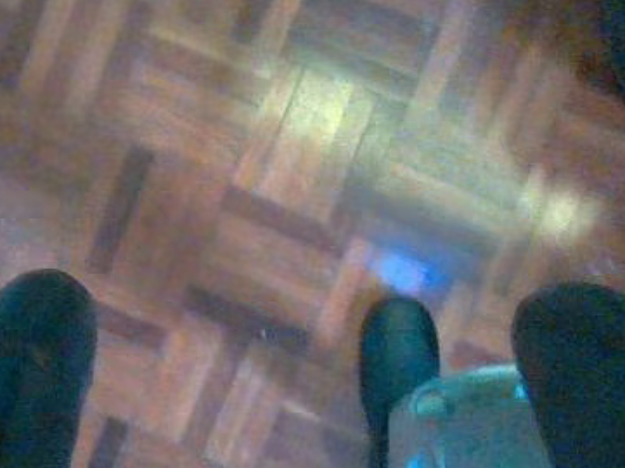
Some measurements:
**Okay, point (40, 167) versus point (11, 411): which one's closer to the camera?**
point (11, 411)

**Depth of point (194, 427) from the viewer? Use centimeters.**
61.9 centimetres

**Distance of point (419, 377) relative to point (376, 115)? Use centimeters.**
22.4 centimetres

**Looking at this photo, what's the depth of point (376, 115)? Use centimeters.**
62.0 centimetres

